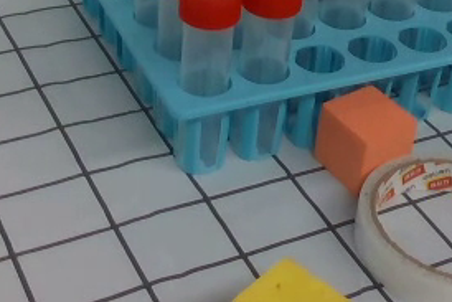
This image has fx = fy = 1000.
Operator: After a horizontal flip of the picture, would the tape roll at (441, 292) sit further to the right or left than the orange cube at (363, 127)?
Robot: left
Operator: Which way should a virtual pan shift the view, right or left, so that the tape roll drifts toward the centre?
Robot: right
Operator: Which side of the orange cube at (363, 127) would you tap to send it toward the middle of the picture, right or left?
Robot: right
